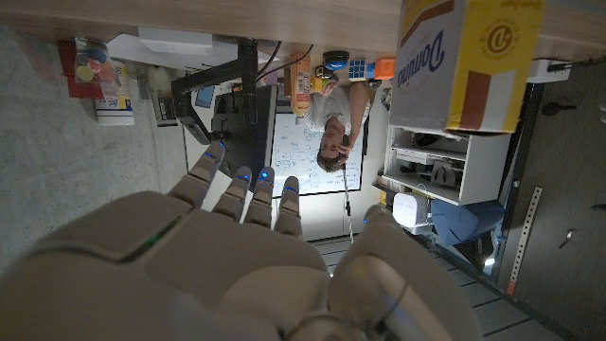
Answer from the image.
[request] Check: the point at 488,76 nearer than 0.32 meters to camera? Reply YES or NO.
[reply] YES
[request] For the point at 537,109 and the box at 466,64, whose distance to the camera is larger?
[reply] The point at 537,109
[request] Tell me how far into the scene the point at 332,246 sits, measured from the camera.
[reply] ~2.409 meters
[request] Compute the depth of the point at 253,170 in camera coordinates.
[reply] ~0.763 meters
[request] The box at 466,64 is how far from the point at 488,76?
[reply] ~0.016 meters
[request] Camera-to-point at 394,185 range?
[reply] ~2.284 meters
